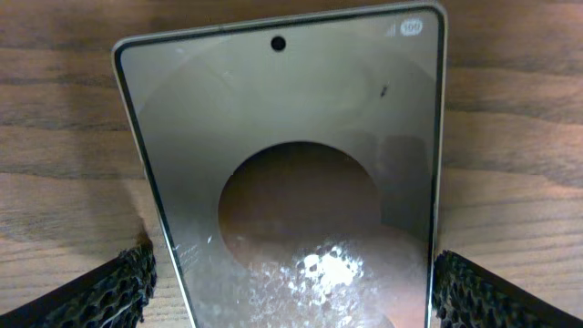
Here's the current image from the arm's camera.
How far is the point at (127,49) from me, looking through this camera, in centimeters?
That's 7.1 cm.
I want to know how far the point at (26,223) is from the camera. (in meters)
Depth: 0.089 m.
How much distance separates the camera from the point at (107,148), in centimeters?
About 8.2 cm.
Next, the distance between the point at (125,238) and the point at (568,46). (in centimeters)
Somewhere around 13.9 cm.
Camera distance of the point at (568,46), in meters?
0.079 m or so.
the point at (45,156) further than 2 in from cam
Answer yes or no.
yes
